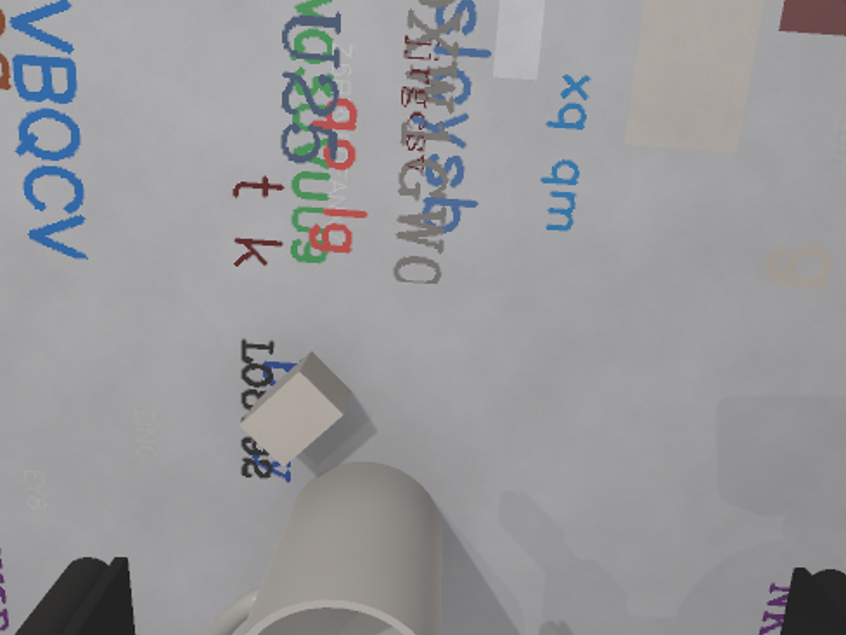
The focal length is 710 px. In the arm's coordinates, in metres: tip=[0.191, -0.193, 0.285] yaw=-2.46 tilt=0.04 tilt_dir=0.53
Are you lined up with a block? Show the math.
Block: at (296, 409)
Going straight down, the gripper lands at: (450, 299)
Gap right in the picture: about -0.063 m
Gap up in the picture: about -0.043 m
Picture right, in the arm's axes = (cos(yaw), sin(yaw)) = (cos(-2.46), sin(-2.46)) = (-0.777, -0.630)
Picture up, in the arm's axes = (-sin(yaw), cos(yaw)) = (0.630, -0.777)
Move = gap right * picture right + gap up * picture up = -0.063 * (-0.777, -0.630) + (-0.043) * (0.630, -0.777) = (0.022, 0.073) m
New position = tip + move = (0.191, -0.193) + (0.022, 0.073) = (0.213, -0.120) m
Length of the move = sqrt(0.022^2 + 0.073^2) = 0.076 m
Lined up (within 0.02 m)? 0.076 >= 0.02, so no
